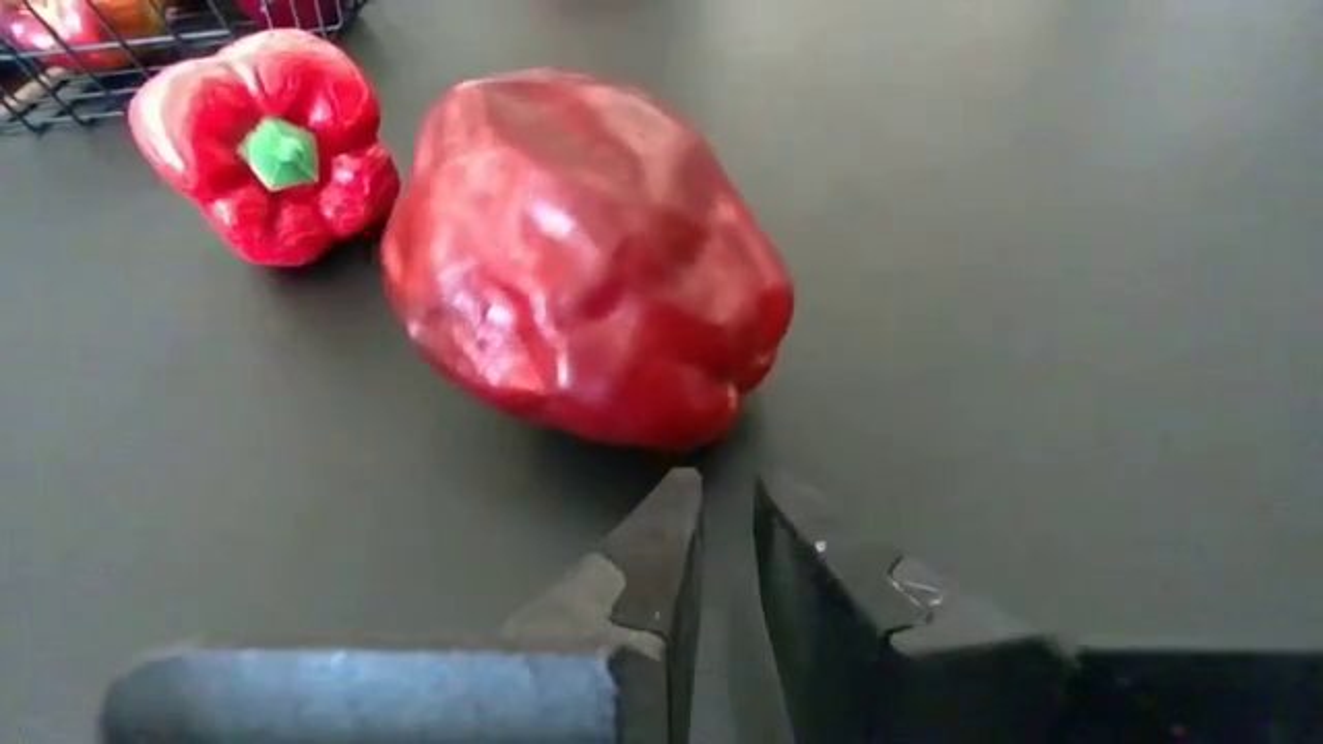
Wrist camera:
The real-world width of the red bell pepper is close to 57 mm.
